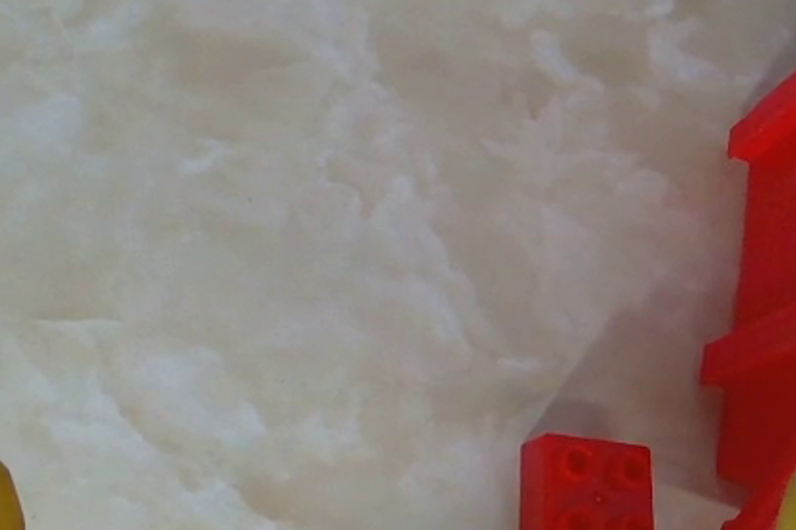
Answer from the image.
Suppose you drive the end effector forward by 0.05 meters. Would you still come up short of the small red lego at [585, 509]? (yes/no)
Yes
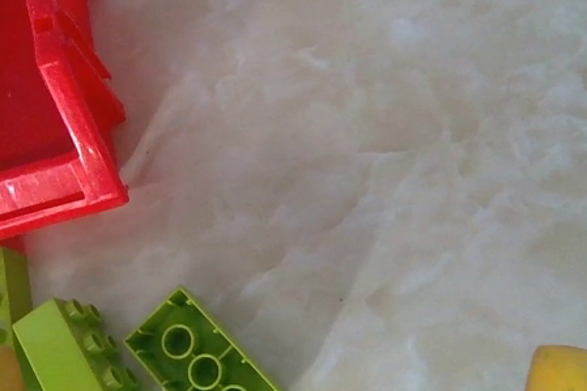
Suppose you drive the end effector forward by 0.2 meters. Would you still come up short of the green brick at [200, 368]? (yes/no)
No
